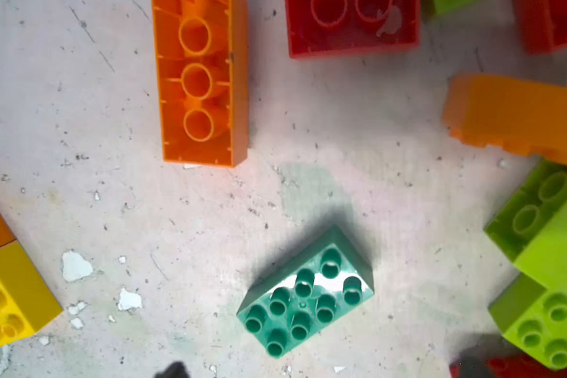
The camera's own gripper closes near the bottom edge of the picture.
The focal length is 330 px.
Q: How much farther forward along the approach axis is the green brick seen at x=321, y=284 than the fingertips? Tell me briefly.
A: Close to 5.6 cm.
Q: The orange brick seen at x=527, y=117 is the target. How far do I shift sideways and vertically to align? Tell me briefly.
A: 7.4 cm right and 5.7 cm up, then it's aligned.
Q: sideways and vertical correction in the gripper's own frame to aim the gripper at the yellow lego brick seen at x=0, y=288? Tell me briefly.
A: It's 17.8 cm left and 4.1 cm down.
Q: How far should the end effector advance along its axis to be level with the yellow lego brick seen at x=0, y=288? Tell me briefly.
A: That'd be 7.5 cm.
